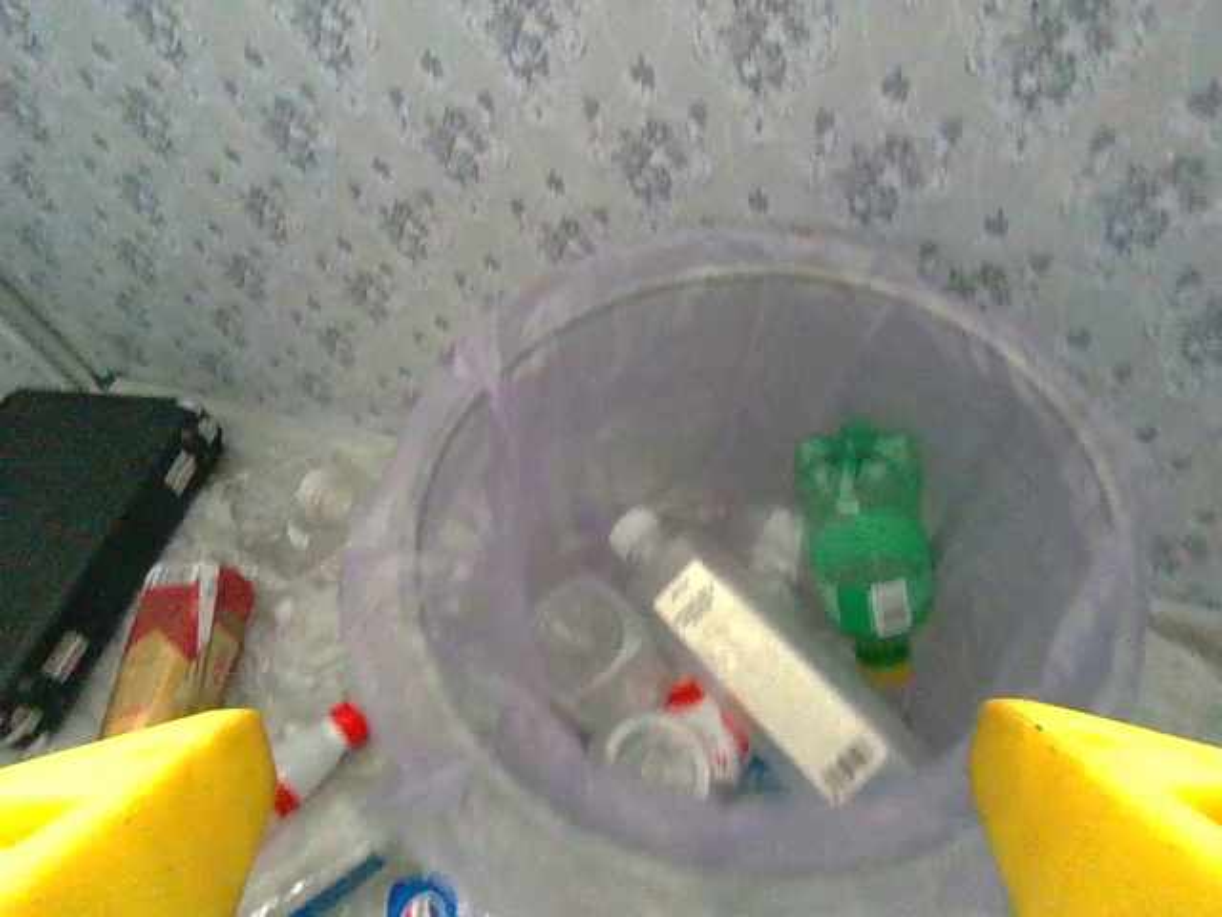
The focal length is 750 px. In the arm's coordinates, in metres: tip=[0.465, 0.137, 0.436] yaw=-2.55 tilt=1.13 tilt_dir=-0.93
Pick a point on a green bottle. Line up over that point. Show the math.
Green bottle: at (860, 476)
Where the gripper would land: (679, 913)
Error right in the picture ≈ 0.096 m
Error up in the picture ≈ 0.186 m
Picture right, in the arm's axes = (cos(yaw), sin(yaw)) = (cos(-2.55), sin(-2.55)) = (-0.830, -0.558)
Picture up, in the arm's axes = (-sin(yaw), cos(yaw)) = (0.558, -0.830)
Move = error right · picture right + error up · picture up = 0.096 · (-0.830, -0.558) + 0.186 · (0.558, -0.830) = (0.024, -0.208) m
Target = tip + move = (0.465, 0.137) + (0.024, -0.208) = (0.489, -0.071) m
Distance to move = √(0.024² + (-0.208)²) = 0.209 m
Lined up already (within 0.02 m)? 0.209 ≥ 0.02, so no
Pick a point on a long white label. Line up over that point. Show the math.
Long white label: at (770, 679)
Where the gripper would land: (679, 913)
Error right in the picture ≈ 0.045 m
Error up in the picture ≈ 0.110 m
Picture right, in the arm's axes = (cos(yaw), sin(yaw)) = (cos(-2.55), sin(-2.55)) = (-0.830, -0.558)
Picture up, in the arm's axes = (-sin(yaw), cos(yaw)) = (0.558, -0.830)
Move = error right · picture right + error up · picture up = 0.045 · (-0.830, -0.558) + 0.110 · (0.558, -0.830) = (0.024, -0.116) m
Target = tip + move = (0.465, 0.137) + (0.024, -0.116) = (0.489, 0.021) m
Distance to move = √(0.024² + (-0.116)²) = 0.118 m
Lined up already (within 0.02 m)? 0.118 ≥ 0.02, so no
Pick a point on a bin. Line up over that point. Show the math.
Bin: at (659, 373)
Where the gripper would land: (679, 913)
Error right in the picture ≈ 0.005 m (as if seen from straight overhead; perspective puts the point's pixel left of the landing spot)
Error up in the picture ≈ 0.246 m
Picture right, in the arm's axes = (cos(yaw), sin(yaw)) = (cos(-2.55), sin(-2.55)) = (-0.830, -0.558)
Picture up, in the arm's axes = (-sin(yaw), cos(yaw)) = (0.558, -0.830)
Move = error right · picture right + error up · picture up = 0.005 · (-0.830, -0.558) + 0.246 · (0.558, -0.830) = (0.133, -0.207) m
Target = tip + move = (0.465, 0.137) + (0.133, -0.207) = (0.598, -0.070) m
Distance to move = √(0.133² + (-0.207)²) = 0.246 m
Lined up already (within 0.02 m)? 0.246 ≥ 0.02, so no
